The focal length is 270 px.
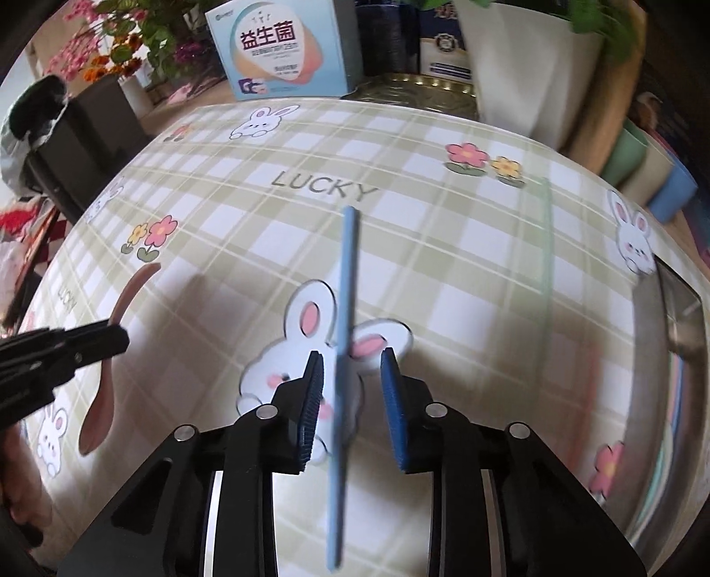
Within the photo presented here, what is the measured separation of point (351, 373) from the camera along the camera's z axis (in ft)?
0.46

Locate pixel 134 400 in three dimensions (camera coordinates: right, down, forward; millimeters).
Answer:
(-154, 75, 139)

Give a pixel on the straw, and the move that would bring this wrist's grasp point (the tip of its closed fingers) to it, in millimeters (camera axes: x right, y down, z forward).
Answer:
(344, 333), offset (-4, -15, 20)

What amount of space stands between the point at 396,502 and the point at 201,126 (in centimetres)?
51.5

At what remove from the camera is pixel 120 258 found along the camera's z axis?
209 mm

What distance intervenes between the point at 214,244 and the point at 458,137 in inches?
9.87

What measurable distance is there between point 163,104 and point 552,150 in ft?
3.77

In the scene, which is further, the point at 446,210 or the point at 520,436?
the point at 446,210

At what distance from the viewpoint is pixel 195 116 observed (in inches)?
14.66

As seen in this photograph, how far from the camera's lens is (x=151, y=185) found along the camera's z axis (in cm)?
26.7

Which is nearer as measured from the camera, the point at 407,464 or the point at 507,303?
the point at 407,464

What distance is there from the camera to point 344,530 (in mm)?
99

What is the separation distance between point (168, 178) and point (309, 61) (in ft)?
0.94

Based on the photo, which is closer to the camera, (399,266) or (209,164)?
(399,266)

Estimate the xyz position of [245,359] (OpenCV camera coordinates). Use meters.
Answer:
(-0.061, 0.037, 0.148)

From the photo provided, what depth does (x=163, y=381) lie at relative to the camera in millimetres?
145

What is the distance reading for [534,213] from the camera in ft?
0.58

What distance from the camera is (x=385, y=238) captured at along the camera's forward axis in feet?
0.58
